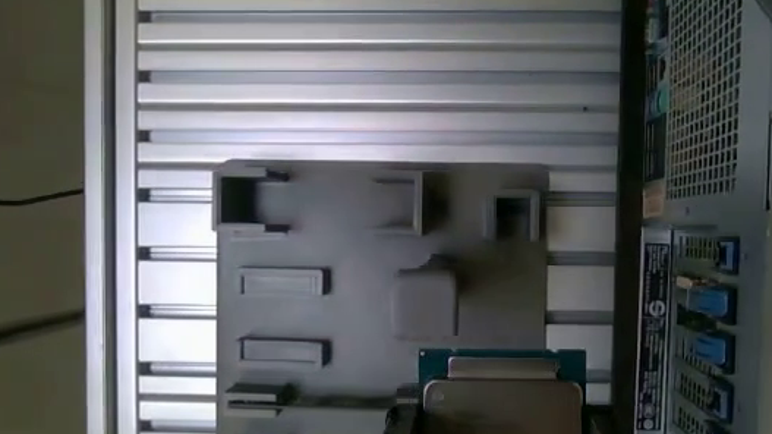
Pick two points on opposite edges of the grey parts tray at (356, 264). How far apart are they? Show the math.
Real span ≈ 21.5 cm
Edges: (218, 314), (543, 319)
Apparent span = √((543 - 218)² + (319 - 314)²) = 325 px
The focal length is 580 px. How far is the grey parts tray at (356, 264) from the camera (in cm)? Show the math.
Distance from the camera = focal length × real span / apparent span = 580 × 21.5 / 325 = 38.4 cm
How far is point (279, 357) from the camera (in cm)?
37.7
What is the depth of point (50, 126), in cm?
121.3
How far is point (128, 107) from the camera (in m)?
0.388
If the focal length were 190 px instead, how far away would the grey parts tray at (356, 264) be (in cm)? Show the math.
Distance from the camera = focal length × real span / apparent span = 190 × 21.5 / 325 = 12.6 cm
